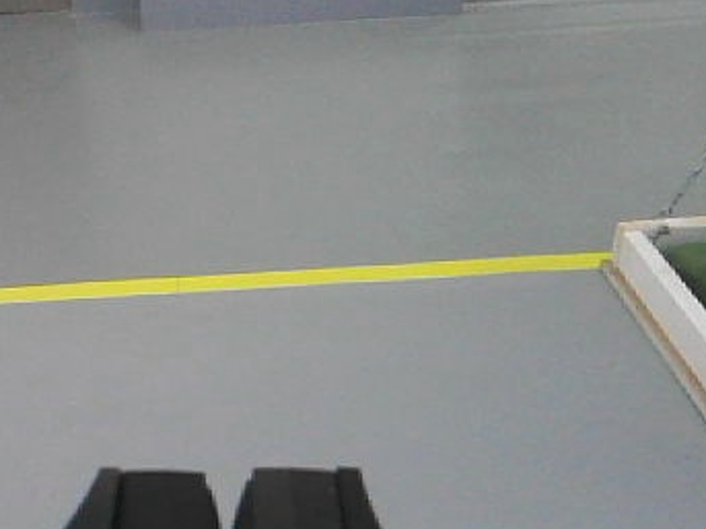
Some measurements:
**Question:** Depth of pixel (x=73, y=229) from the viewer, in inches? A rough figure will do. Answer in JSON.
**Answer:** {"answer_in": 77}

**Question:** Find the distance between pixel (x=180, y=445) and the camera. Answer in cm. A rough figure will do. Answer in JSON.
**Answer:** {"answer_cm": 142}

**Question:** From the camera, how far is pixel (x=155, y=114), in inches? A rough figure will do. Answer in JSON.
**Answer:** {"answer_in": 96}

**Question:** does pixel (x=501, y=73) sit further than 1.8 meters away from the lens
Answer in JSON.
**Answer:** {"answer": true}

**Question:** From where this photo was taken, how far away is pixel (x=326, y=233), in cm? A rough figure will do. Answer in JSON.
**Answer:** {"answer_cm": 194}

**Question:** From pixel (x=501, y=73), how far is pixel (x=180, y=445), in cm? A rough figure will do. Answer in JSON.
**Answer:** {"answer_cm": 155}

